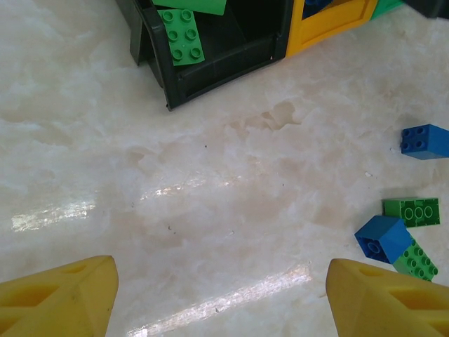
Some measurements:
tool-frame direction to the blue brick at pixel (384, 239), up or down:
down
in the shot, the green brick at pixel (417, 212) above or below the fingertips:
above
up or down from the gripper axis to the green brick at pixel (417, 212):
down
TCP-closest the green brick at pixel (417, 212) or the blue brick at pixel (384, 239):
the blue brick
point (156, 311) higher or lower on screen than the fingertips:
lower
